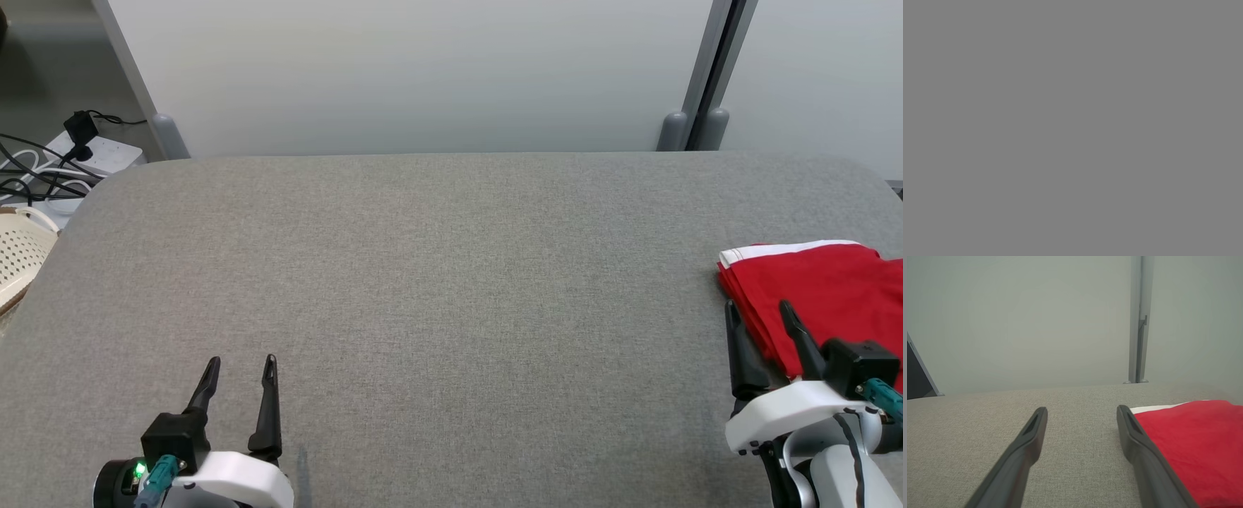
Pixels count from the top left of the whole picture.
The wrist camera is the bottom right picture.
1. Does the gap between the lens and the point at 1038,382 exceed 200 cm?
no
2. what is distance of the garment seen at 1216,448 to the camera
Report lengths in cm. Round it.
about 17 cm
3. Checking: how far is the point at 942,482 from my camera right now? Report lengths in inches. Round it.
about 10 in
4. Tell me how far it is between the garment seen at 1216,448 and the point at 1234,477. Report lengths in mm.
about 34 mm
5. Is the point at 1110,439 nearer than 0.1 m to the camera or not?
no
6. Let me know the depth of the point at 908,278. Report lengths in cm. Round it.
about 62 cm
